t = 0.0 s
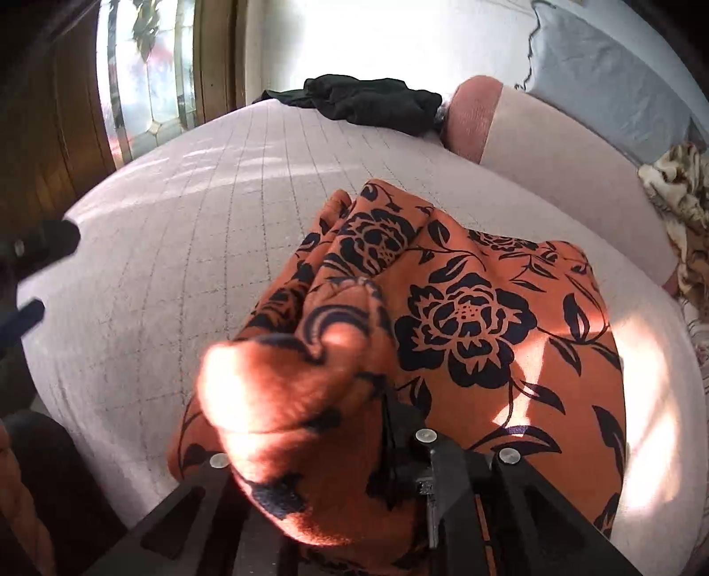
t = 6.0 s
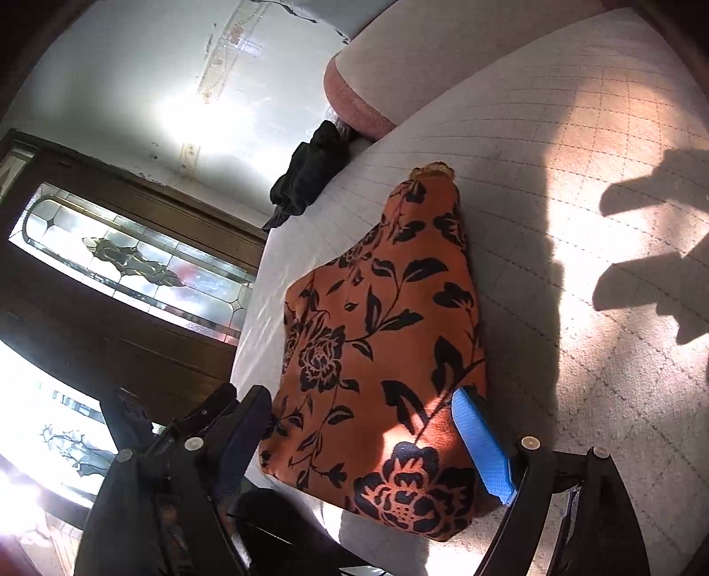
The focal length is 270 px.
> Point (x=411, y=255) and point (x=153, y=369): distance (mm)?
Roughly 1084 millimetres.
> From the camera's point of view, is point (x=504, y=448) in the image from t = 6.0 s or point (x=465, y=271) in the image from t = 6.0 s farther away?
Point (x=465, y=271) in the image from t = 6.0 s.
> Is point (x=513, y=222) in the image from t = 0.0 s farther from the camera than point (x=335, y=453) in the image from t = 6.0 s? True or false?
True.
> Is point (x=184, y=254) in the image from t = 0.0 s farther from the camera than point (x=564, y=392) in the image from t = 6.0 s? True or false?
True.
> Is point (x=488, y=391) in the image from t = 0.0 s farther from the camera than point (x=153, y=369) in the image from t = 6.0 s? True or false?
False.
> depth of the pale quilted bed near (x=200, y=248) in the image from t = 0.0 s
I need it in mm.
Roughly 203 millimetres.
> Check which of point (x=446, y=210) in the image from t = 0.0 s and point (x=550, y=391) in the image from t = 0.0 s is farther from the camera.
Point (x=446, y=210) in the image from t = 0.0 s.
